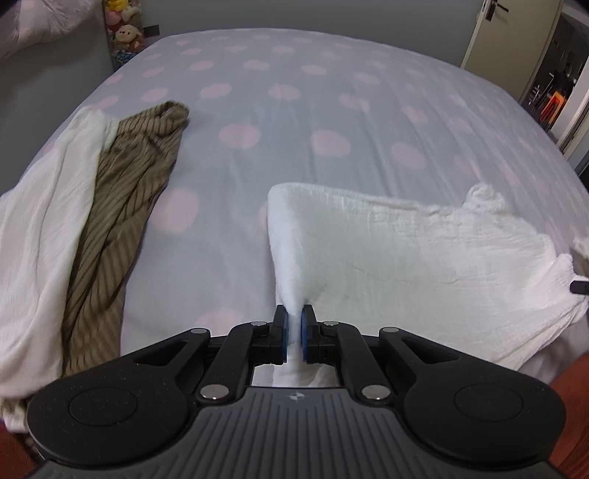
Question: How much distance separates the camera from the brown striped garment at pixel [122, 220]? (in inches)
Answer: Approximately 11.8 inches.

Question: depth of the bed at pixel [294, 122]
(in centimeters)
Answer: Approximately 47.2 centimeters.

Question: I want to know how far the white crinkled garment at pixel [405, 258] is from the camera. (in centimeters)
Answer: Somewhere near 30.0 centimeters.

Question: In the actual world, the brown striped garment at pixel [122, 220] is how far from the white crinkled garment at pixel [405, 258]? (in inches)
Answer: Estimated: 13.8 inches.

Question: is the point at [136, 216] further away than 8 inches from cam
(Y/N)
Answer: Y

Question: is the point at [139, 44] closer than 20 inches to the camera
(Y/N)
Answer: N

